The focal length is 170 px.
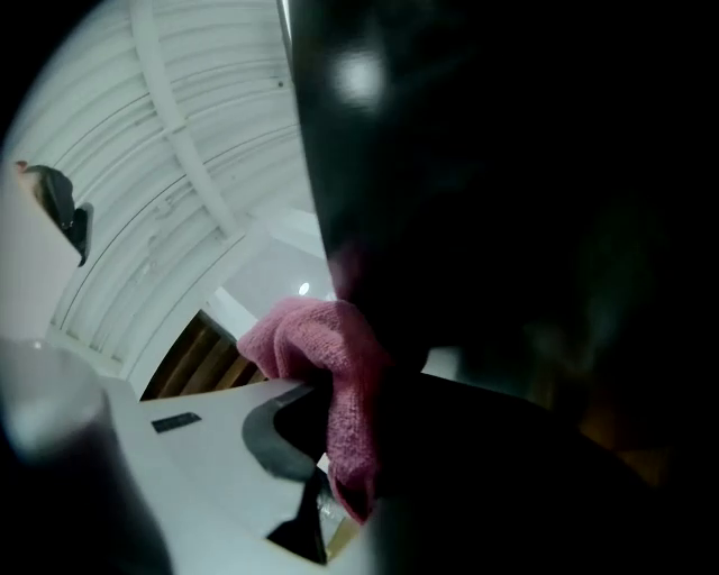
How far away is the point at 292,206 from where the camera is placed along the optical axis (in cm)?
156.5

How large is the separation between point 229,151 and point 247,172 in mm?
265

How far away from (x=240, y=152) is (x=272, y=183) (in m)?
0.462

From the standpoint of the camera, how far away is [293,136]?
1.401 metres

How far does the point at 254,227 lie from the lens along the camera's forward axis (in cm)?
141.8

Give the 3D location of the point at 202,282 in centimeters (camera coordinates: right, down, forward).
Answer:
(-131.1, -3.4, 115.1)

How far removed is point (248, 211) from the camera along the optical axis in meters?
1.468

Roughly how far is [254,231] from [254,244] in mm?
118

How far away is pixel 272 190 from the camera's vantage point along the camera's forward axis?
1568 millimetres

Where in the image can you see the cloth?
(338, 361)

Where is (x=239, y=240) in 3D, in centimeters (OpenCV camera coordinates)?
(-106.2, -41.4, 133.7)

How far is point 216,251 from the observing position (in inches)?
52.38

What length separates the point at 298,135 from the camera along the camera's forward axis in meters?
1.432

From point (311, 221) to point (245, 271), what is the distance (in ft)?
2.719

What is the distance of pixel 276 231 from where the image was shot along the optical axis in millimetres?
1570
